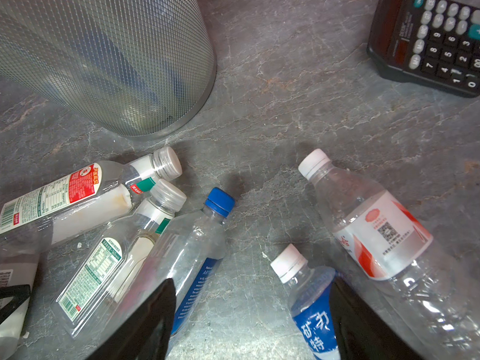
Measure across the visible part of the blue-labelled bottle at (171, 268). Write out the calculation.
Real size: about 6.2 cm
Edge pixels: (148, 255), (203, 287)
Size in pixels = sqrt((203 - 148)^2 + (287 - 255)^2) = 64 px
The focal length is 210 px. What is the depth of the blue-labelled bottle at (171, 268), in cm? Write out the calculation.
Depth = focal length * real size / size in pixels = 210 * 6.2 / 64 = 20.3 cm
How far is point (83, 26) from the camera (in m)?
0.17
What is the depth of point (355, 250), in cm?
18.5
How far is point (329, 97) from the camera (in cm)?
28.0
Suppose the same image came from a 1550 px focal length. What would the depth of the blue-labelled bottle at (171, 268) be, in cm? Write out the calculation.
Depth = focal length * real size / size in pixels = 1550 * 6.2 / 64 = 150.2 cm
